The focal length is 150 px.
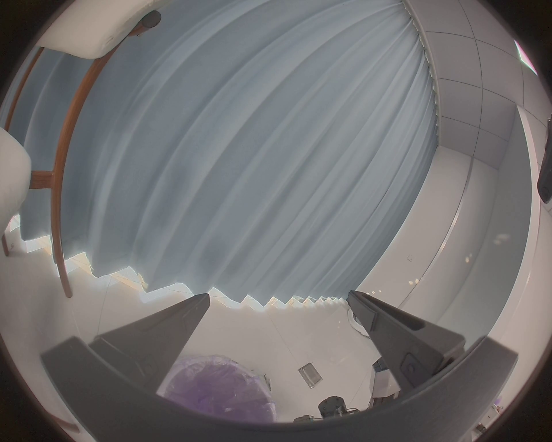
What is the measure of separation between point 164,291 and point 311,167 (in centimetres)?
80.9

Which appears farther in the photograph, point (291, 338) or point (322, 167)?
point (291, 338)

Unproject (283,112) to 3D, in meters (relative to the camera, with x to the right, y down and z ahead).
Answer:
(0.022, -0.358, 0.424)

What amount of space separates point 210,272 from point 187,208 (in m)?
0.288

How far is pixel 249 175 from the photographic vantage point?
1.634 feet

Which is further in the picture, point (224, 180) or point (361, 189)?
point (361, 189)

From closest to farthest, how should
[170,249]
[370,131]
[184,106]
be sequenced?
1. [184,106]
2. [170,249]
3. [370,131]

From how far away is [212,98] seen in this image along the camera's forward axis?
0.334 m

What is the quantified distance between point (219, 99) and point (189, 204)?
31.4 cm

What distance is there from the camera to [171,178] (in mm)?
378

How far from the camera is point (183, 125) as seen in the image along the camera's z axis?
1.072ft

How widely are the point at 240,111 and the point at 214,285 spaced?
747mm

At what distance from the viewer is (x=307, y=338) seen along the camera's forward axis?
771mm

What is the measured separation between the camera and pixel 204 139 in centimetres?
35.0

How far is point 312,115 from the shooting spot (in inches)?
17.83

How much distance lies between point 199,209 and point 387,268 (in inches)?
83.88

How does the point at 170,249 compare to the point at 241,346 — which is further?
the point at 241,346

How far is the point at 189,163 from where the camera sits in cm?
36.0

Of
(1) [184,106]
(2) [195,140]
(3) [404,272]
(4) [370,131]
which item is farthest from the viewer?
(3) [404,272]

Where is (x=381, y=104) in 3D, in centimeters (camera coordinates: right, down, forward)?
(54.5, -61.1, 55.0)

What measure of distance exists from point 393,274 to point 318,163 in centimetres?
185.0

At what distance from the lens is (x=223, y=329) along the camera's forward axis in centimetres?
54.0

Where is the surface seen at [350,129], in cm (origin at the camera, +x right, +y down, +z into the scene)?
(32.6, -40.7, 55.2)
